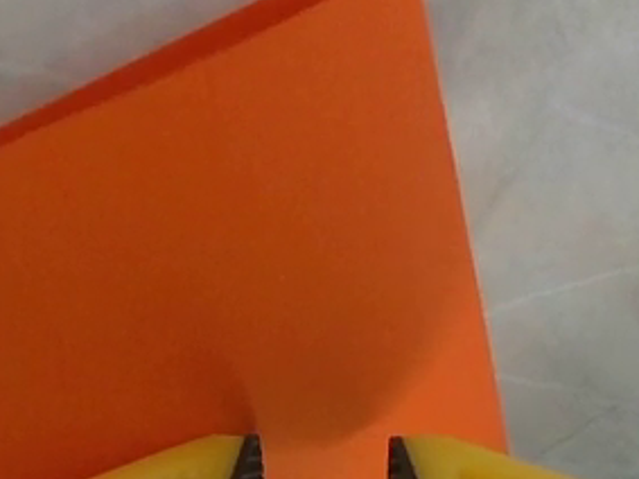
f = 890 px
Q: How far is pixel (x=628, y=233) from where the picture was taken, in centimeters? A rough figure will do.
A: 14
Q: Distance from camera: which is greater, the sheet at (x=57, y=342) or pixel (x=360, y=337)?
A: pixel (x=360, y=337)
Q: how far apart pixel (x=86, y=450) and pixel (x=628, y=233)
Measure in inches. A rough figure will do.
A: 3
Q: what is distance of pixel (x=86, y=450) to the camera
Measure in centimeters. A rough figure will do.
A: 9
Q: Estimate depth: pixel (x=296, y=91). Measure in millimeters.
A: 84
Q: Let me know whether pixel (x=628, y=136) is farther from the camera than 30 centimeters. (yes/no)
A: No
